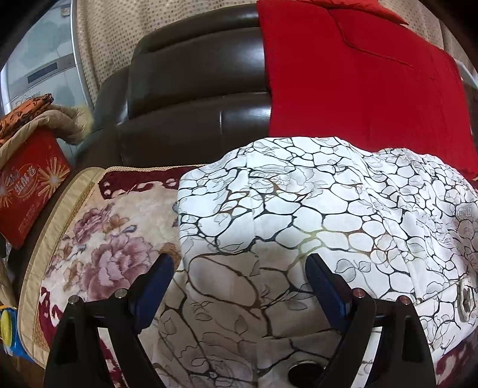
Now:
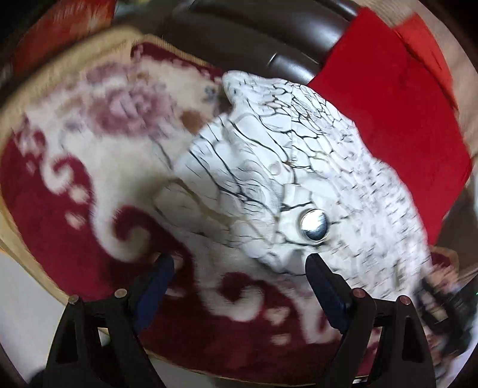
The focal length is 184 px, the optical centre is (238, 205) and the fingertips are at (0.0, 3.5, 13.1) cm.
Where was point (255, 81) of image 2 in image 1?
[207, 176]
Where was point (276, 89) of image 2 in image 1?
[228, 172]
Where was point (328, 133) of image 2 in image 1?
[309, 191]
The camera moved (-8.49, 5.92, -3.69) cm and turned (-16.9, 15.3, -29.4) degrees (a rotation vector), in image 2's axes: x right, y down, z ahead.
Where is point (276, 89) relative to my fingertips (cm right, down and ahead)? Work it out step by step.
In image 1: (228, 172)
Lens distortion: too large to triangulate
Depth ≈ 22.8 cm
Right of the camera ≈ 5.7 cm
Down from the camera ≈ -17.2 cm
From the fingertips = (right, down, depth) - fingertips = (5.7, -17.2, 22.8) - (0.0, 3.5, 13.1) = (5.7, -20.7, 9.7) cm
Would closing now pinch that exact spot? no
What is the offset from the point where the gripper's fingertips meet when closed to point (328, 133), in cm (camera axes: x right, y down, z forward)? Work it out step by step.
In image 1: (309, 191)
Lens distortion: too large to triangulate
Depth ≈ 21.6 cm
Right of the camera ≈ 12.3 cm
Down from the camera ≈ -9.9 cm
From the fingertips = (right, down, depth) - fingertips = (12.3, -9.9, 21.6) - (0.0, 3.5, 13.1) = (12.3, -13.4, 8.5) cm
Would closing now pinch that exact spot? no
